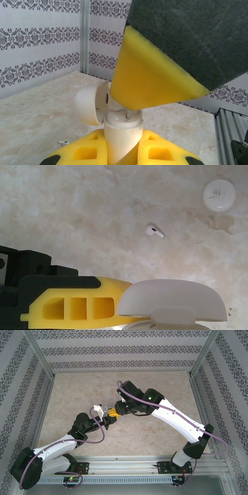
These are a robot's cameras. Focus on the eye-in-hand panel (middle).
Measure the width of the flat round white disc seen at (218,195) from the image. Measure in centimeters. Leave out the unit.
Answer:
4.8
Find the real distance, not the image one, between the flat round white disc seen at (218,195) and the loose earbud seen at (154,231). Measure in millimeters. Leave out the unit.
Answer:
113
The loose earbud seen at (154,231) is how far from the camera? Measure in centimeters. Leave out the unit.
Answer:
38.4
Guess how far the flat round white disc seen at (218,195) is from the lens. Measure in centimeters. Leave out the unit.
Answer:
34.7
